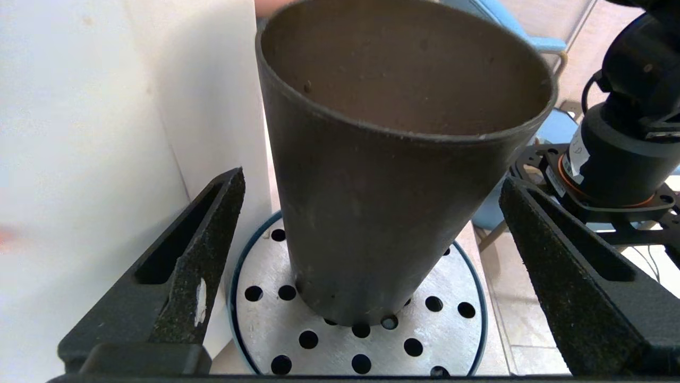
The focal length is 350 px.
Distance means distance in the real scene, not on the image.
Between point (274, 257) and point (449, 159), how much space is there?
11.9cm

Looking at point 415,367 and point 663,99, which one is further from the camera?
point 663,99

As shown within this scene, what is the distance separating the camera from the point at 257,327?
14.5 centimetres

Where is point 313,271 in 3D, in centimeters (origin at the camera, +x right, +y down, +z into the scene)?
(-1.0, 2.7, 12.6)

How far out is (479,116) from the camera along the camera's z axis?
117 millimetres

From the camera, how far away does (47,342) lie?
0.09 m

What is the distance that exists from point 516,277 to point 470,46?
1.25 metres

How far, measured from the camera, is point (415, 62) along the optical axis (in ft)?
0.41

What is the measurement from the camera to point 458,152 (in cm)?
6.9

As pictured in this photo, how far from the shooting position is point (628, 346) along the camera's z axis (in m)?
0.07

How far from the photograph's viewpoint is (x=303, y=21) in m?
0.10

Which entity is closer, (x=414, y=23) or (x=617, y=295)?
(x=617, y=295)

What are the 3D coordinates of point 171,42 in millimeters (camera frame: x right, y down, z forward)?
(-41, -37, 82)

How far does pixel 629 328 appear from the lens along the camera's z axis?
6.6 cm

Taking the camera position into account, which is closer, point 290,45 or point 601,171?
point 290,45

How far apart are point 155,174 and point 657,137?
381mm

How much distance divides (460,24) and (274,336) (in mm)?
136
